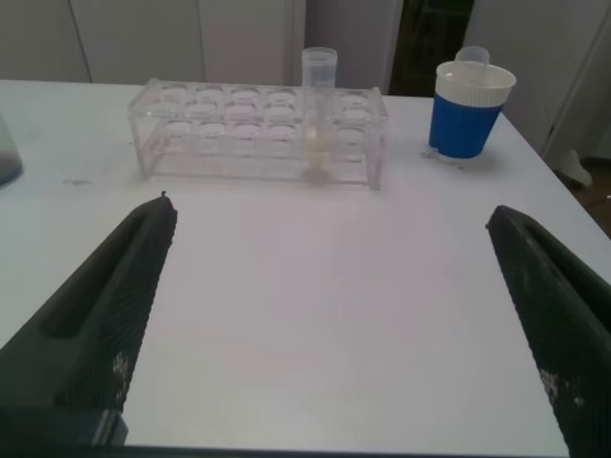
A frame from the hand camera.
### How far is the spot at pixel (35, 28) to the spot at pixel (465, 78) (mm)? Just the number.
1370

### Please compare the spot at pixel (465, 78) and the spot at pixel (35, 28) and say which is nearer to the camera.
spot at pixel (465, 78)

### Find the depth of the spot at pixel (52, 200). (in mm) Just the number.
381

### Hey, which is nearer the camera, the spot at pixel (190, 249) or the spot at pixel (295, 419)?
spot at pixel (295, 419)

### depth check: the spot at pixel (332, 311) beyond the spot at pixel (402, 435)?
Yes.

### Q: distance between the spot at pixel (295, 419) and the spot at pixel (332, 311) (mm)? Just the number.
82

